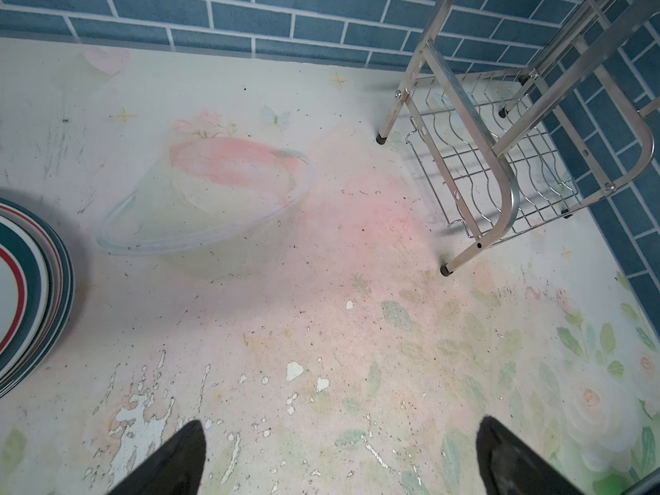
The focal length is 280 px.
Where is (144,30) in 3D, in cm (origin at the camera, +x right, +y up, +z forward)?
(-26.8, 29.4, 43.4)

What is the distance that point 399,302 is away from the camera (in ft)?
1.178

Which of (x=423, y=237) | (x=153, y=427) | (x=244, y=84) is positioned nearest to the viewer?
(x=153, y=427)

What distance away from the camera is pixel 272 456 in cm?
26.7

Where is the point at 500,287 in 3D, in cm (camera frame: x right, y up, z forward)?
(25.7, -5.8, 40.5)

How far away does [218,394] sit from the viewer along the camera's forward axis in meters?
0.278

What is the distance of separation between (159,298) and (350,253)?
0.736 feet

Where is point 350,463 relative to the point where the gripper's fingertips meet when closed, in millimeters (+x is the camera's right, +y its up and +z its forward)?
(18, -156, 187)

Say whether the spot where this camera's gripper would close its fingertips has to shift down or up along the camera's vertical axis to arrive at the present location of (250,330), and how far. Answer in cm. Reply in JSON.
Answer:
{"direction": "down", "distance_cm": 3.1}

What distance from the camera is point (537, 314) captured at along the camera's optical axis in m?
0.403

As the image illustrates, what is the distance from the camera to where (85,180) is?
1.087 feet

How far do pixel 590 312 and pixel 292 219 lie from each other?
1.626 feet

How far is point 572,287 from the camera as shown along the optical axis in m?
0.440

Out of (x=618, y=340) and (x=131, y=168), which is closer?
(x=131, y=168)

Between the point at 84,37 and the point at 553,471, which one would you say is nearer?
the point at 553,471

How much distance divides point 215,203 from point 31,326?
0.634ft

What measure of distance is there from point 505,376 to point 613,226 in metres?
0.432

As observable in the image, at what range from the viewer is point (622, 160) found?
0.518m

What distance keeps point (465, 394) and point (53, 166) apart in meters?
0.545

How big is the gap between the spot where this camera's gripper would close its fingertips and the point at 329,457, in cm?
23.6

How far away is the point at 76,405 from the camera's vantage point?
0.828 ft

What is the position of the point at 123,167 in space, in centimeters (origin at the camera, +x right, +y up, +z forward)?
(-24.4, 8.8, 34.7)

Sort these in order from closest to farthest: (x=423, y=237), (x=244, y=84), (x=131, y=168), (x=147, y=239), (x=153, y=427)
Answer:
(x=153, y=427) < (x=147, y=239) < (x=131, y=168) < (x=423, y=237) < (x=244, y=84)

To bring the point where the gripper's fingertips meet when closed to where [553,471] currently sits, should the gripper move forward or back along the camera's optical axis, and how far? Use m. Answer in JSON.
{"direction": "back", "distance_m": 0.029}

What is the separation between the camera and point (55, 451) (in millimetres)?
237

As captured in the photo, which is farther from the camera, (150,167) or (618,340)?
(618,340)

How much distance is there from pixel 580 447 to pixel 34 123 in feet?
2.541
